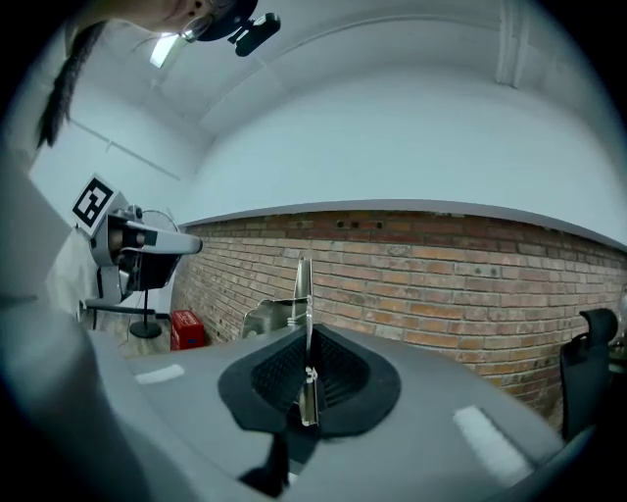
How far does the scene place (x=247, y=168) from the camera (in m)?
1.11

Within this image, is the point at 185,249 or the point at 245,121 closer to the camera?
the point at 185,249

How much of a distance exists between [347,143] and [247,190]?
755 millimetres

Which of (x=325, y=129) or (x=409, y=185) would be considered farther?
(x=325, y=129)

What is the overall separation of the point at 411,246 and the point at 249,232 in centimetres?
106.6

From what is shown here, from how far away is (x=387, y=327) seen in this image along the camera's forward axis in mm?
552

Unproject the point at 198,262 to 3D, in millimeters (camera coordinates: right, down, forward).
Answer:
(-1269, 123, 1410)

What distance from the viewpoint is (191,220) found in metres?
1.46

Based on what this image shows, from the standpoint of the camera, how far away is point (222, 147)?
65.84 inches

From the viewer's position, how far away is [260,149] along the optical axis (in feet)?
3.67

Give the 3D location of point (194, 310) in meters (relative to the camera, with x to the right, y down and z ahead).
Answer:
(-1.242, 0.621, 1.256)

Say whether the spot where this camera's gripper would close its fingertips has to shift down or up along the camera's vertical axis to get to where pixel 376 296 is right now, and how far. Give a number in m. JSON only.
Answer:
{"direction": "down", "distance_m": 0.146}

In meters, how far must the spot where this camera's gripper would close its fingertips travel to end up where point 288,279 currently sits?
0.74

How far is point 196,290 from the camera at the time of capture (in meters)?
1.30

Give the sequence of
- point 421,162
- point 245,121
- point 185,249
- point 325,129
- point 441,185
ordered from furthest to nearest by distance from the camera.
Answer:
1. point 245,121
2. point 325,129
3. point 421,162
4. point 441,185
5. point 185,249

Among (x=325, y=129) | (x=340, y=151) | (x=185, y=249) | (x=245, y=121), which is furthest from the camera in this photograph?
(x=245, y=121)

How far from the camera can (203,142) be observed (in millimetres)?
1969

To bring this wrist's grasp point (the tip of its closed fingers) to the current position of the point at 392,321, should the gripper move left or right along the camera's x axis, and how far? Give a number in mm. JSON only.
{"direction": "right", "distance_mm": 344}

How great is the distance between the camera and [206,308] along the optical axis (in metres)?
1.15

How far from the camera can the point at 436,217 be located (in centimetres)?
56.4

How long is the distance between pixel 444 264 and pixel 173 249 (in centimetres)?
82.8

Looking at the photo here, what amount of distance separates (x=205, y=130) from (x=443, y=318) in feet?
12.62

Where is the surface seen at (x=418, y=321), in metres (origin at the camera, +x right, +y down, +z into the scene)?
(0.439, 0.289, 0.505)

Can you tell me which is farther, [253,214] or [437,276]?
[253,214]

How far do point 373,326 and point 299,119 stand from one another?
1.55m

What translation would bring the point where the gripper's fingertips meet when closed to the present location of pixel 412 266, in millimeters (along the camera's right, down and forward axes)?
(440, 12, 464)

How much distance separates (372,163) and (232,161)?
143.5 centimetres
